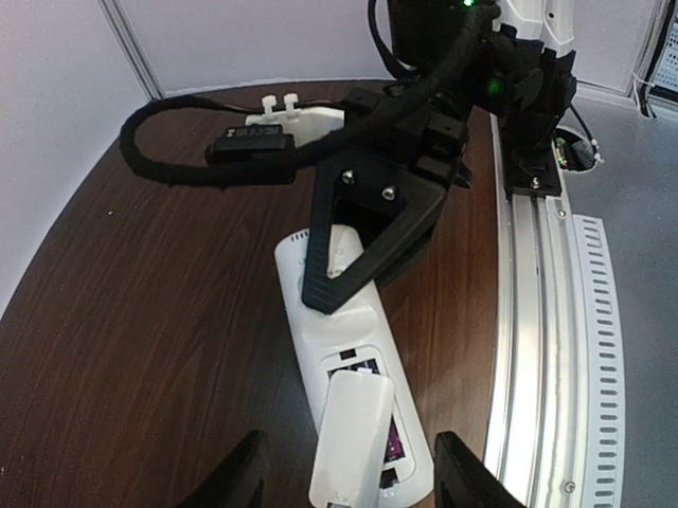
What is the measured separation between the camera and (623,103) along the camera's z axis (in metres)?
0.445

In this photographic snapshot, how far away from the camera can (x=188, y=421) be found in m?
0.284

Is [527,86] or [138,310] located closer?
[527,86]

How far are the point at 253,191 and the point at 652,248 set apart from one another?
48.5 centimetres

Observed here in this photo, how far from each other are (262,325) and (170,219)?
0.720 feet

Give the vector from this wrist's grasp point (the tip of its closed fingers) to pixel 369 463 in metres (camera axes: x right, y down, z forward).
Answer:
(0.007, 0.024, 0.031)

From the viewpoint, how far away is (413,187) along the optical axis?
0.160 meters

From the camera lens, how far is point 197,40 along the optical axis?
0.587 meters

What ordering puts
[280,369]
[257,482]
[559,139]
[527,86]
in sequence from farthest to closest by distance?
[559,139]
[280,369]
[527,86]
[257,482]

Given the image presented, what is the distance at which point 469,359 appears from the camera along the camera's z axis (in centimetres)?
28.2

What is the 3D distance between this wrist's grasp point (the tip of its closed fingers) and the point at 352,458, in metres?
0.040

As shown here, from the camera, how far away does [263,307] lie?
13.35 inches

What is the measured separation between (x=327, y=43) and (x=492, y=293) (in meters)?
0.522

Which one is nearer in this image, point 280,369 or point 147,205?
point 280,369

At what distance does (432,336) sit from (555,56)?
29.3cm

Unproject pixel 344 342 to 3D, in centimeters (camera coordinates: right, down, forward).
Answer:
(-0.1, 3.3, 15.1)

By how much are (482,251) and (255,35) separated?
0.570 meters

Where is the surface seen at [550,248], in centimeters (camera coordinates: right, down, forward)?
(20.7, -1.7, 32.5)

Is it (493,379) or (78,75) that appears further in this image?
(78,75)

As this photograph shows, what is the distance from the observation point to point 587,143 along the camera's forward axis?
15.62 inches

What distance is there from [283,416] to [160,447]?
128mm

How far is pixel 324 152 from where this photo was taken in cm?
9.5

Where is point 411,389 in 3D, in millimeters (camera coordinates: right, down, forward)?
(52, 102, 277)

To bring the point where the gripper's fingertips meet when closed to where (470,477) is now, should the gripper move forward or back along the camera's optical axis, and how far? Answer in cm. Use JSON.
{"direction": "back", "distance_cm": 2.7}

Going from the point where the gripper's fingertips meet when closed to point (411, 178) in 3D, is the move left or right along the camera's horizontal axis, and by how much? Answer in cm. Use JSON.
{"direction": "right", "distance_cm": 2.9}

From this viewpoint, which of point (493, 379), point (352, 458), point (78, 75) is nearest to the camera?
point (352, 458)

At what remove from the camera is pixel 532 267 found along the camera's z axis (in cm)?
31.8
